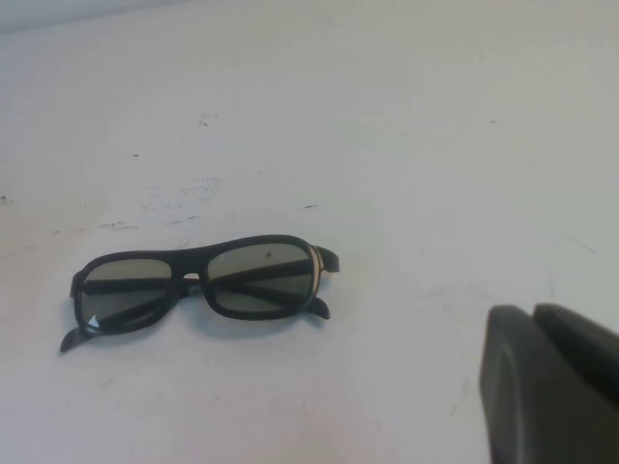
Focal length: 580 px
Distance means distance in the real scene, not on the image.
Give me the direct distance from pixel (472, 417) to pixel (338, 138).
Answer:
I'd say 9 in.
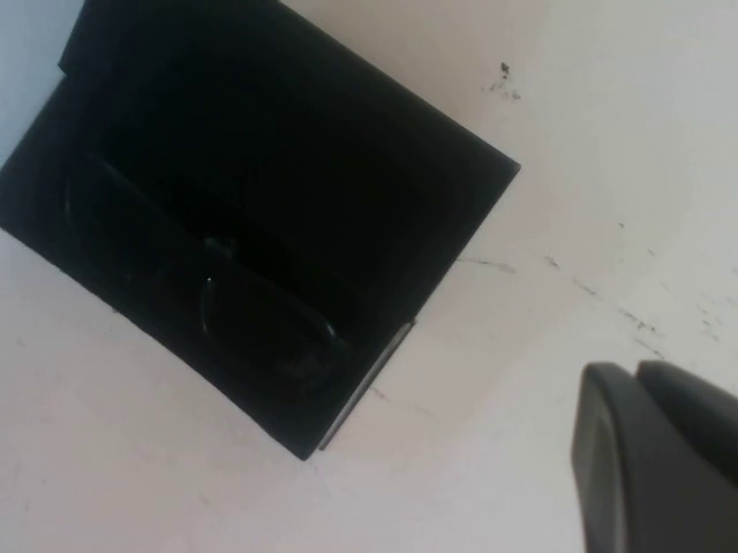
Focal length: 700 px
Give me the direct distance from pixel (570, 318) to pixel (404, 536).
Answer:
I'd say 4 in.
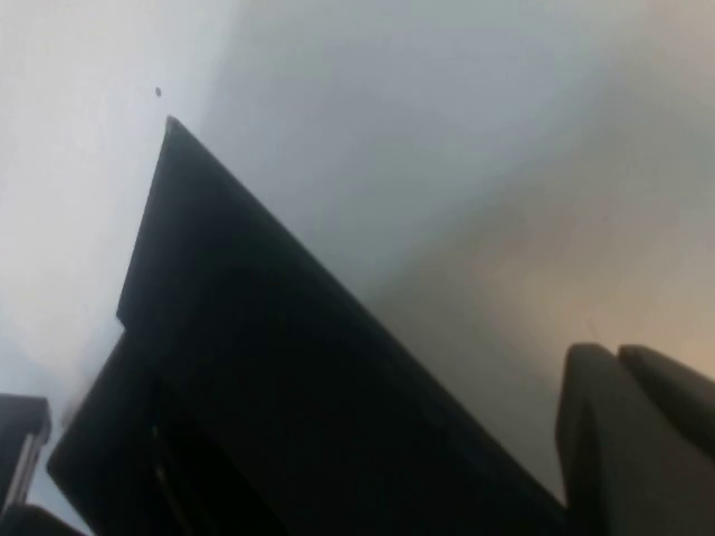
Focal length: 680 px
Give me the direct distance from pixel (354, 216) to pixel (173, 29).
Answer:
I'd say 4 in.
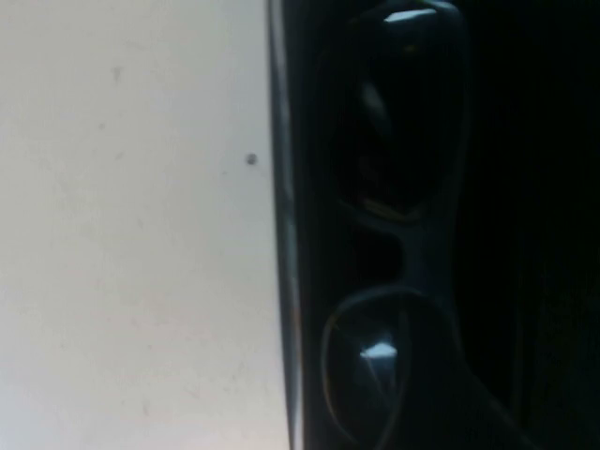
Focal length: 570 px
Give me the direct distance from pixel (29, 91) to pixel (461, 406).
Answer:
I'd say 6 in.
